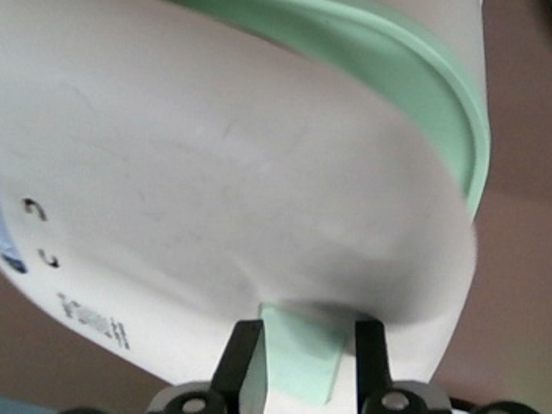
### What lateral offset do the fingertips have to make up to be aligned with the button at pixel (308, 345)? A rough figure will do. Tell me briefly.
Should be 2 mm to the left.

